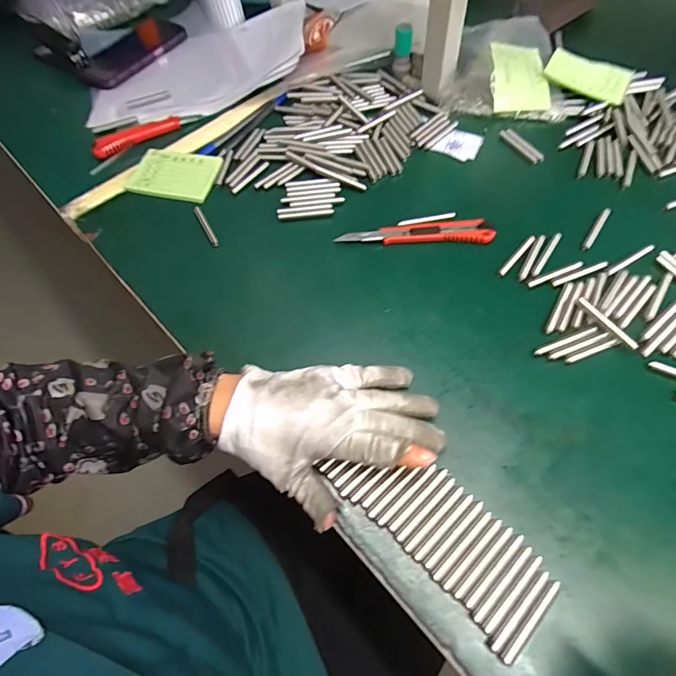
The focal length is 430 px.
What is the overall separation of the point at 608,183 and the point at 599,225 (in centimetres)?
7.2

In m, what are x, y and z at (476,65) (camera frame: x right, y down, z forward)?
(0.172, -0.338, 0.529)

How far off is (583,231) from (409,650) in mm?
460

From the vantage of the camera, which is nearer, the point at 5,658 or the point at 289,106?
the point at 5,658

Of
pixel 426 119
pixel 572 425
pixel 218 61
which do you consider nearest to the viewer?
pixel 572 425

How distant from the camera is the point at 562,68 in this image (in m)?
0.538

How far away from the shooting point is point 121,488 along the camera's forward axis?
678mm

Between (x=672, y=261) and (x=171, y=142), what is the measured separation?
569 millimetres

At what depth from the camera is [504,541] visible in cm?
28.7

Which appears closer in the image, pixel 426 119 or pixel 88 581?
pixel 88 581

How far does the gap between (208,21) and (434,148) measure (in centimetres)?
44.5

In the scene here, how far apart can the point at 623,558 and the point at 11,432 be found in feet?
1.380

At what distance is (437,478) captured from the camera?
0.310 meters

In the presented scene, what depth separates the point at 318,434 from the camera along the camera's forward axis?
291 mm

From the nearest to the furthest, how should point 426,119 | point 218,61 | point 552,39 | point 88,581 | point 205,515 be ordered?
1. point 88,581
2. point 205,515
3. point 426,119
4. point 552,39
5. point 218,61

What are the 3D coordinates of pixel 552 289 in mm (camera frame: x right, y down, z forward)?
(197, -44, 393)

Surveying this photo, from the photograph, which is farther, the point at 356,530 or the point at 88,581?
the point at 356,530

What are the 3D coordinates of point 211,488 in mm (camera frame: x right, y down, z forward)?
(-149, 178, 502)

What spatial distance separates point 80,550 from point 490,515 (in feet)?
0.891

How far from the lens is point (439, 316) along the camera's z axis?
0.384 m

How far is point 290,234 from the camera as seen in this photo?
17.63 inches

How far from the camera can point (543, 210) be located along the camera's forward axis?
0.436 m

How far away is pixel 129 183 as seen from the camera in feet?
1.637
